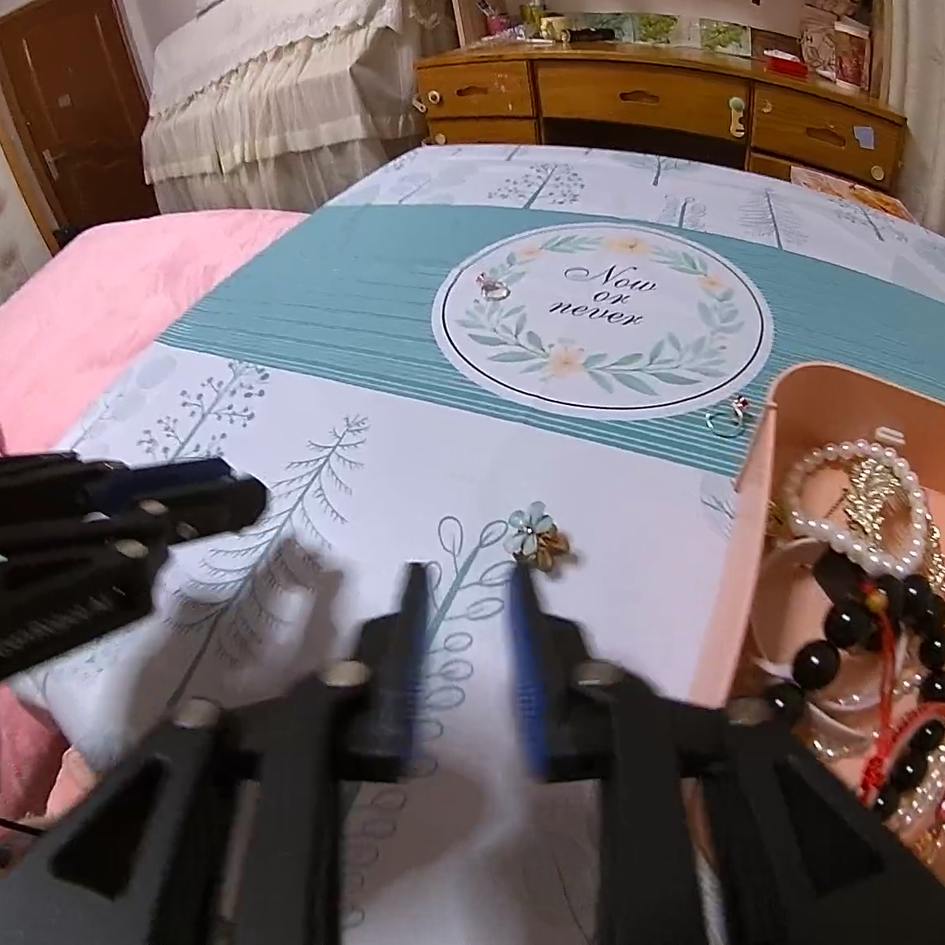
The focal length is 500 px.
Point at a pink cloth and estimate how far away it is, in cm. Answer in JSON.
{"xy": [60, 341], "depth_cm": 72.2}
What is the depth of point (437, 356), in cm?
26.3
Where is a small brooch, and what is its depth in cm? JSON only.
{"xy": [535, 539], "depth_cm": 18.2}
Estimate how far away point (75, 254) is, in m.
1.156
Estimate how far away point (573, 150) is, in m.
0.476
